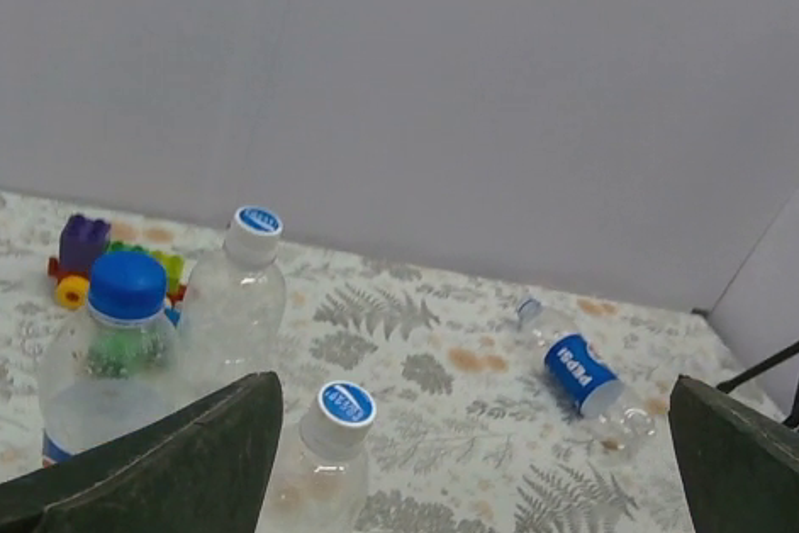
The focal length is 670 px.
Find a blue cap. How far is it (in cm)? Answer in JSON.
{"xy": [128, 287], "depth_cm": 28.1}
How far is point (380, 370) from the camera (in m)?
0.671
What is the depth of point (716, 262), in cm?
107.9
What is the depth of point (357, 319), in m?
0.724
